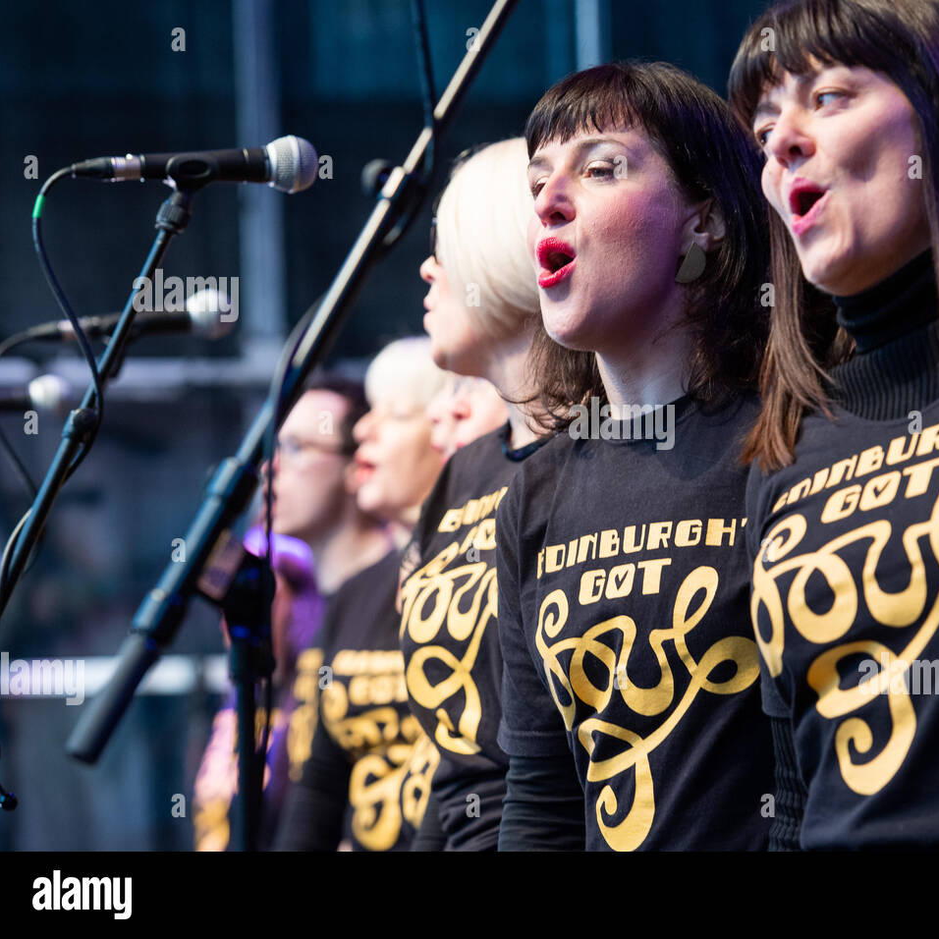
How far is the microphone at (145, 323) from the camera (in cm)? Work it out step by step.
Opposite edges: (30, 327), (233, 323)
Physical size parallel to the image plane ≈ 27.5 cm
Size in pixels = √((233 - 30)² + (327 - 323)²) = 203 px
Focal length ≈ 1280 px
Depth = focal length × physical size / size in pixels = 1280 × 27.5 / 203 = 173.4 cm
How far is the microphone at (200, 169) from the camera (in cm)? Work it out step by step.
Opposite edges: (74, 164), (318, 164)
Physical size parallel to the image plane ≈ 29.5 cm
Size in pixels = 318 - 74 = 244 px
Depth = focal length × physical size / size in pixels = 1280 × 29.5 / 244 = 154.8 cm
